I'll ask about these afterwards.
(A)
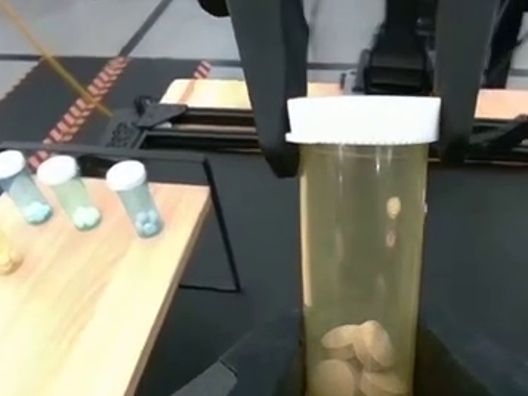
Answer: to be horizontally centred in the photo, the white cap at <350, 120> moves left.
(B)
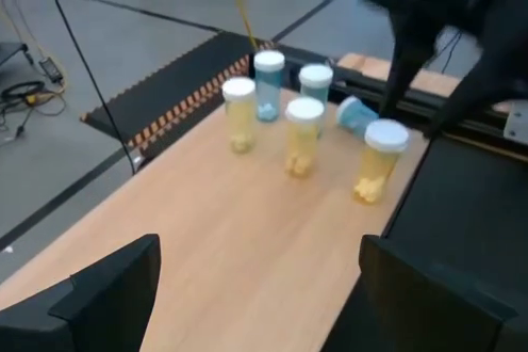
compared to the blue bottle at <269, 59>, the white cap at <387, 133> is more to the right in this shot.
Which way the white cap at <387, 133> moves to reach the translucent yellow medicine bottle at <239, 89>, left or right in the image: left.
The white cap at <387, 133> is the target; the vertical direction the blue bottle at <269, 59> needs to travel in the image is down.
